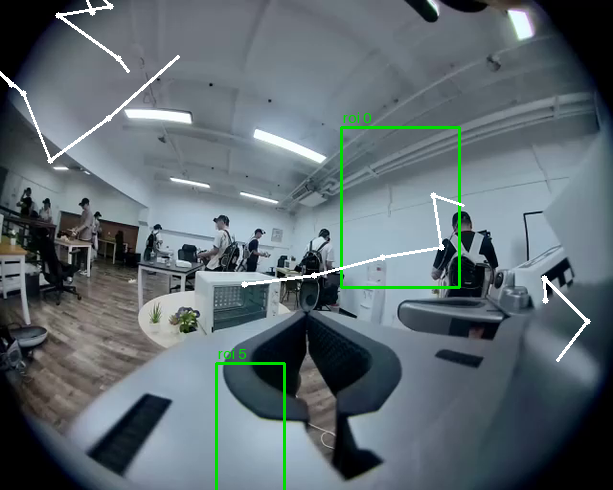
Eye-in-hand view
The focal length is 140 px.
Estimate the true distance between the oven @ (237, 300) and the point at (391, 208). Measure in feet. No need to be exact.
9 ft
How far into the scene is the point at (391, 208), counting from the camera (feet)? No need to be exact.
8 ft
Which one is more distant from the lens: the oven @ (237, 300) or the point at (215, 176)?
the point at (215, 176)
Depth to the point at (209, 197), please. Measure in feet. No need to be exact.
15 ft
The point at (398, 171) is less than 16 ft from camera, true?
yes
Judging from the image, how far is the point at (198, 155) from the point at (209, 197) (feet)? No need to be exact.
6 ft
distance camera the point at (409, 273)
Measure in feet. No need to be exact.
6 ft
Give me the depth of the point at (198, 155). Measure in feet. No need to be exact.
10 ft
